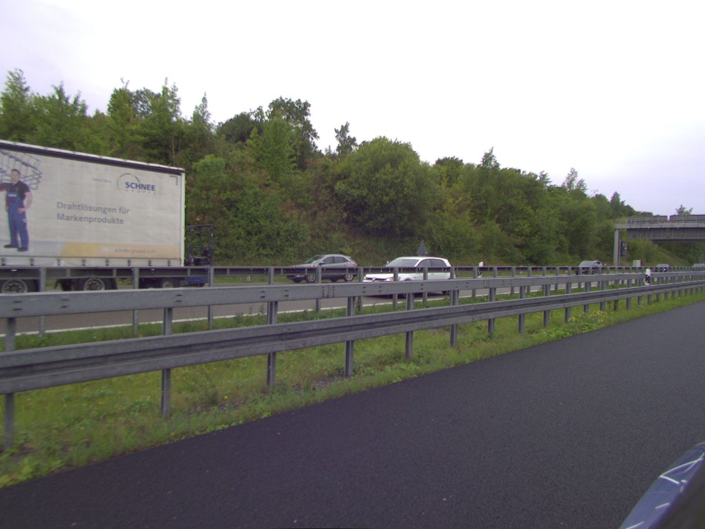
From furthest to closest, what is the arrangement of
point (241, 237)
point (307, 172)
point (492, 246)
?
point (492, 246) → point (307, 172) → point (241, 237)

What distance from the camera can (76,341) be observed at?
21.2ft

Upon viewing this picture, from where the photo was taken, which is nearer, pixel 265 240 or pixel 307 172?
pixel 265 240

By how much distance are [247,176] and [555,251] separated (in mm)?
42312

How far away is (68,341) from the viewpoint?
638 cm

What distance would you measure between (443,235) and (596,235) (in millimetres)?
38228

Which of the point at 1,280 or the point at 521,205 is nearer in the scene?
the point at 1,280

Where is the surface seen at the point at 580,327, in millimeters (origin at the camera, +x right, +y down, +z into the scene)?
(5382, 1437, 10809)

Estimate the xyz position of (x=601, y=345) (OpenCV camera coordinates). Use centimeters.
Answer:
(447, 140, 824)

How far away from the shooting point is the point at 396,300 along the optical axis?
1371 centimetres

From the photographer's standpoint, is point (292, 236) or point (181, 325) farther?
point (292, 236)

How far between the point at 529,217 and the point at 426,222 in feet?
69.9

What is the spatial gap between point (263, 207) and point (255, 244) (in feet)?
8.89

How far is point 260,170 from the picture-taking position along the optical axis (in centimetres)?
3420

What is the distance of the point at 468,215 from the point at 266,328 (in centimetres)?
4828

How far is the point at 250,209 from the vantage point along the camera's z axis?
31088 millimetres

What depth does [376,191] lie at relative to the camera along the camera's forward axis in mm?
38903

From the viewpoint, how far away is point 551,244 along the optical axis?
188 feet

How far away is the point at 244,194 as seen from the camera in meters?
31.7

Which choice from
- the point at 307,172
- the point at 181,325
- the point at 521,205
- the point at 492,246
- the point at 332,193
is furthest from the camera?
the point at 521,205

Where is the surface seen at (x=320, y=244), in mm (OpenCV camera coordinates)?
(-2623, -1554, 35556)

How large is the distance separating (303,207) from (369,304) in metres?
29.8

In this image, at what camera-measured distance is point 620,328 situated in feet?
33.8
